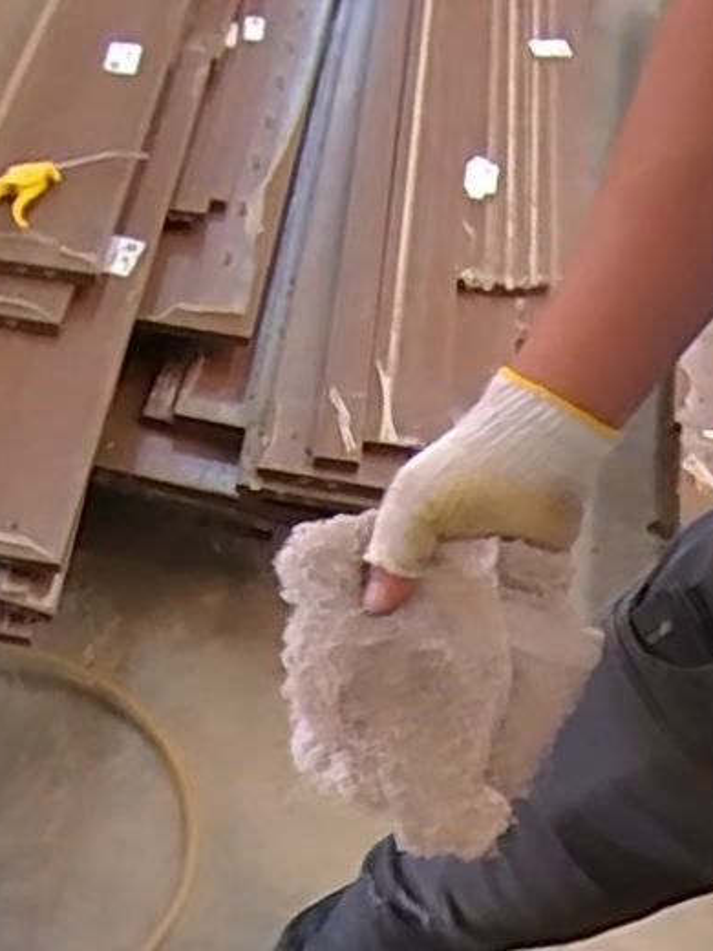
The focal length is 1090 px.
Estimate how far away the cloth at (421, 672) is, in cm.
53.0
